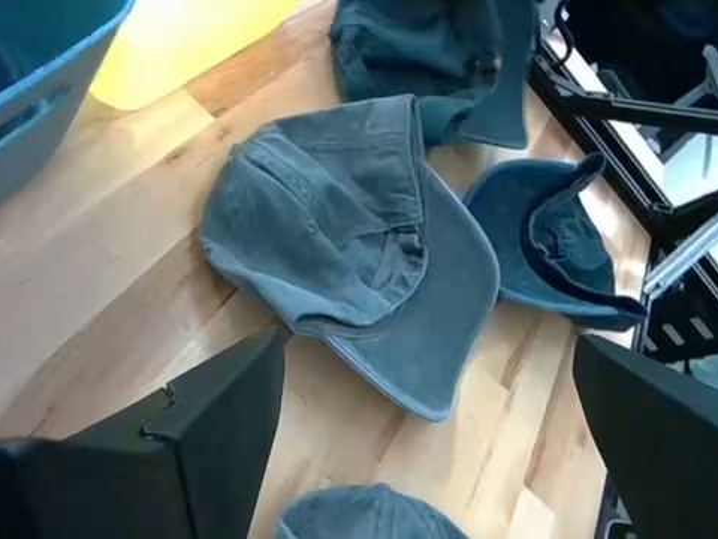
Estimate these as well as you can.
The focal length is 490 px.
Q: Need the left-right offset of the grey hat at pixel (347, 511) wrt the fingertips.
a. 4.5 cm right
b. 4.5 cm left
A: b
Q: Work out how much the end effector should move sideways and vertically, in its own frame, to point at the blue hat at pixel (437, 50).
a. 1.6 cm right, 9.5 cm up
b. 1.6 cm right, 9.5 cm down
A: a
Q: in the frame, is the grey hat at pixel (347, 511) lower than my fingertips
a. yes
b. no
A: a
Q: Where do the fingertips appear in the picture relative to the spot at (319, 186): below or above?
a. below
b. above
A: a
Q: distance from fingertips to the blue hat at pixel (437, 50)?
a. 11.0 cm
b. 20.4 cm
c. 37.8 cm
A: c
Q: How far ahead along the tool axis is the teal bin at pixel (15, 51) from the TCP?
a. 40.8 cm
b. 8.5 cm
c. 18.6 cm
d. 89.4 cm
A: c
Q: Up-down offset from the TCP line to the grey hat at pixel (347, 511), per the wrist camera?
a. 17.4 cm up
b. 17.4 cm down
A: b
